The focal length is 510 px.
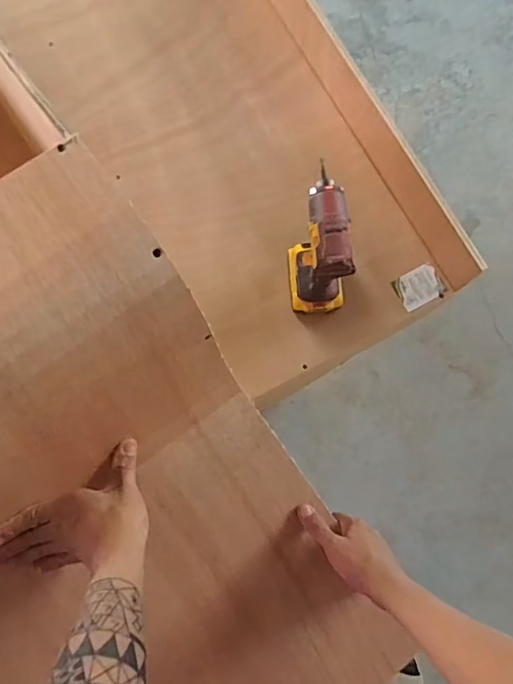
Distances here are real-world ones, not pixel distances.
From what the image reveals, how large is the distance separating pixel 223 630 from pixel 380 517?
64.1 cm

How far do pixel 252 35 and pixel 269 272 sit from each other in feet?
1.507

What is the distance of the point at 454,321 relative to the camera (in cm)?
123.4

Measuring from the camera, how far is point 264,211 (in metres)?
0.896

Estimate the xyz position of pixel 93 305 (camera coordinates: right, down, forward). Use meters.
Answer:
(-0.148, -0.033, 0.453)

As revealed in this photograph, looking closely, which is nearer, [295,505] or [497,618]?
[295,505]

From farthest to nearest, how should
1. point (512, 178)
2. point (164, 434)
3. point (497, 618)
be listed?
point (512, 178) > point (497, 618) > point (164, 434)

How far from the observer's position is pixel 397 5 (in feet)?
4.670

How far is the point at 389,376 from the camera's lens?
122.4 cm

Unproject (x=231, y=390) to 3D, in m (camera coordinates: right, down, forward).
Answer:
(-0.031, 0.058, 0.606)

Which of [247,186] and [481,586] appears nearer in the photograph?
[247,186]

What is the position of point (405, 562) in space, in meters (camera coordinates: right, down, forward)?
(0.332, 0.494, 1.146)

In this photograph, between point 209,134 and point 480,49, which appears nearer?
point 209,134

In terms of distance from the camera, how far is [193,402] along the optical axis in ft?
1.955

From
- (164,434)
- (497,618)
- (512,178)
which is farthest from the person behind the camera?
(512,178)

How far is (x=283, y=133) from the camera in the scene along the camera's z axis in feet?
3.062

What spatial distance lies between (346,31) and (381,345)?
89.0 cm

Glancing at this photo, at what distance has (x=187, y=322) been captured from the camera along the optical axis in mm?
499

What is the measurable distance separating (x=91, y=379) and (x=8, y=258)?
130mm

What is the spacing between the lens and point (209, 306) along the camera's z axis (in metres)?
0.887

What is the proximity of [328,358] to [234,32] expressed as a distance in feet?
2.089

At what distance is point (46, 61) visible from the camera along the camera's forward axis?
0.931 metres

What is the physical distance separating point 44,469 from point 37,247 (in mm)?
218
